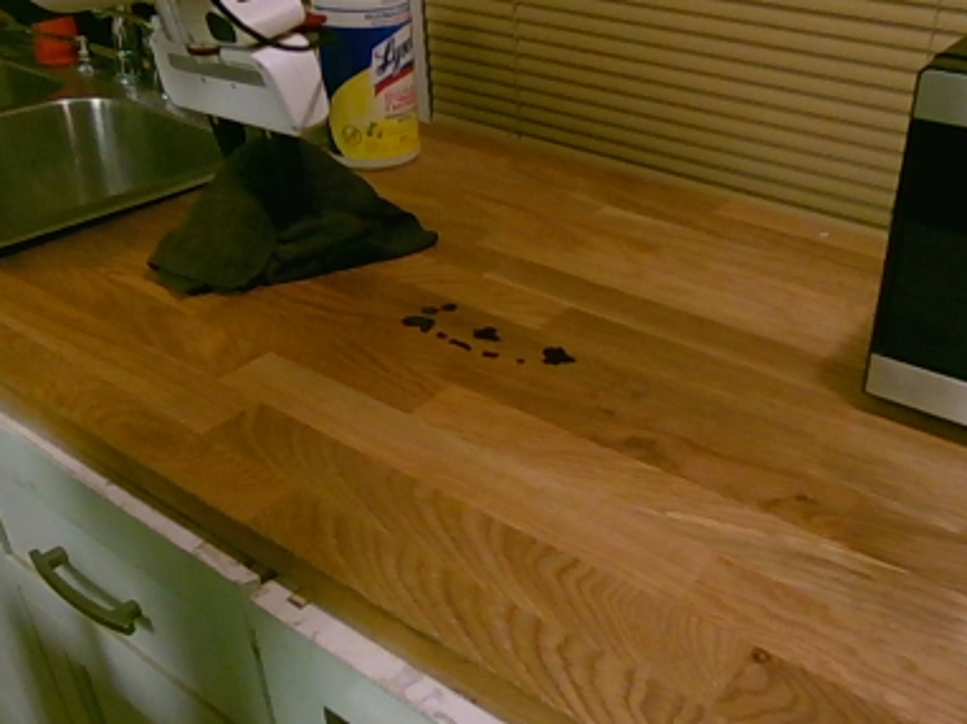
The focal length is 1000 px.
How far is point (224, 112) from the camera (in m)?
0.873
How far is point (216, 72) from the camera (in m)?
0.850
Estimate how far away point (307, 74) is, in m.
0.805
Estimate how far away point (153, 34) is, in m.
0.881
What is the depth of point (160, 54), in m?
0.890
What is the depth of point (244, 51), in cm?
78.5
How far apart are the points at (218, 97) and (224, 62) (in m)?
0.040
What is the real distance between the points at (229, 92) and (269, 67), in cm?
8.6
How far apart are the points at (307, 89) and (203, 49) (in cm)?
9.7
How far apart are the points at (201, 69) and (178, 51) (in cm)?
2.7
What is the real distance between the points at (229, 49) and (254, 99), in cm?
4.7
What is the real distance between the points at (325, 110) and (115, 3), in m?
0.173
